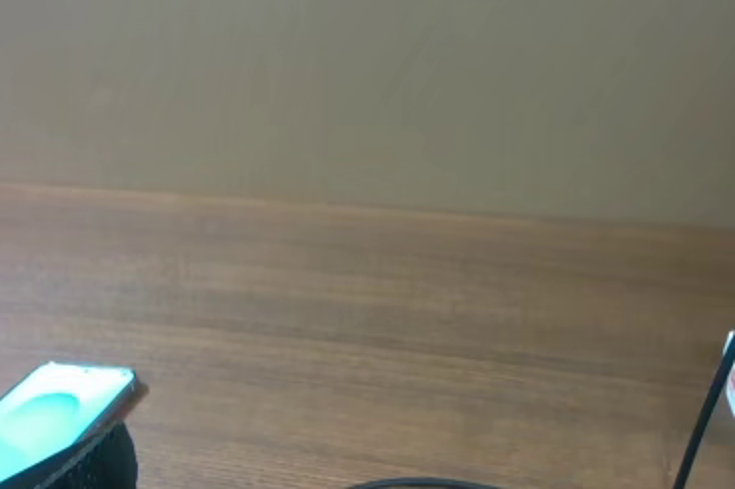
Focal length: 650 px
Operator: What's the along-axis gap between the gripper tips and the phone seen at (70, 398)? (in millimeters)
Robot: 228 mm.
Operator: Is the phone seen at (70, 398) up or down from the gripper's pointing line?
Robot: Down.
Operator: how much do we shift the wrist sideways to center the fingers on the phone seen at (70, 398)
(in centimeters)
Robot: 22.3 cm to the left.
